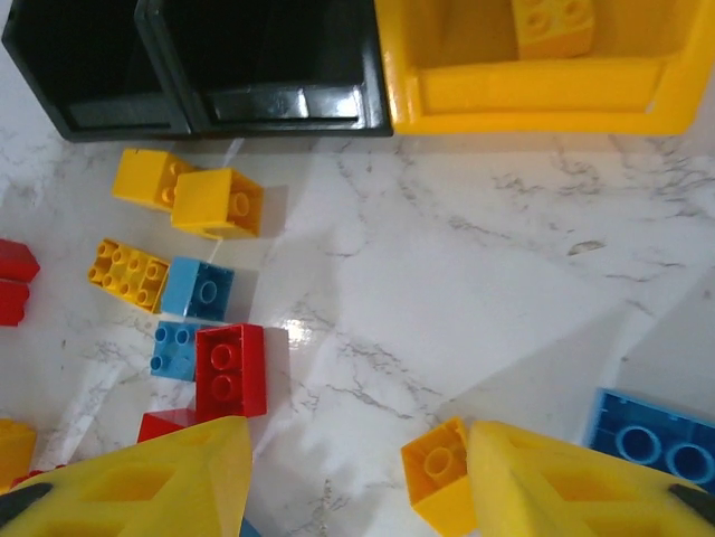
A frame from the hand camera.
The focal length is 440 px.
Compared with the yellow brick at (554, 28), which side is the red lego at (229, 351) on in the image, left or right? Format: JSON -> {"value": "left"}
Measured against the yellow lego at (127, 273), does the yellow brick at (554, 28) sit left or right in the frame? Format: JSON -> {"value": "right"}
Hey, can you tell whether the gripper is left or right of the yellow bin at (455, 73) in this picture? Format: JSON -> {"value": "left"}
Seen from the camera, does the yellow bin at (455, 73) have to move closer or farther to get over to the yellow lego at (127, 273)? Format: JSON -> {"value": "farther"}
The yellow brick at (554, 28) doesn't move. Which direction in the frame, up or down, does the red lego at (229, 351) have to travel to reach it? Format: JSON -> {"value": "up"}
